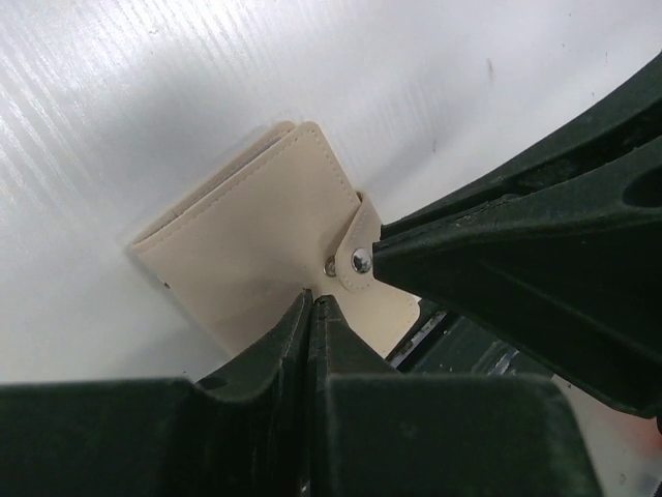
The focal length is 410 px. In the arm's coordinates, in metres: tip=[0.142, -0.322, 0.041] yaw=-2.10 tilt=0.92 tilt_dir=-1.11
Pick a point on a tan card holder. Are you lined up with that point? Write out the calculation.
Tan card holder: at (279, 225)
Spot straight below the gripper: (281, 290)
Error right in the image ≈ -0.008 m
Error up in the image ≈ 0.029 m
Image right, in the arm's axes = (cos(yaw), sin(yaw)) = (cos(-2.10), sin(-2.10)) = (-0.505, -0.863)
Image up, in the arm's axes = (-sin(yaw), cos(yaw)) = (0.863, -0.505)
Move = error right × image right + error up × image up = -0.008 × (-0.505, -0.863) + 0.029 × (0.863, -0.505) = (0.029, -0.008) m
Goal = tip + move = (0.142, -0.322) + (0.029, -0.008) = (0.171, -0.330) m
Distance to move = √(0.029² + (-0.008)²) = 0.030 m
Lined up (within 0.02 m)? 0.030 ≥ 0.02, so no
